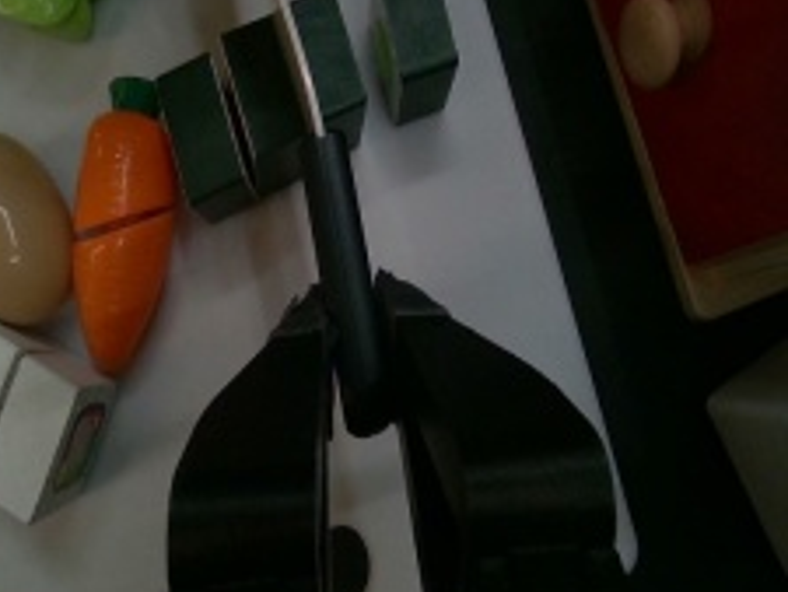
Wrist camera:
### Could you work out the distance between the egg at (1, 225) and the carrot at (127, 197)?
Roughly 4.4 centimeters.

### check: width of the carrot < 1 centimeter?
No.

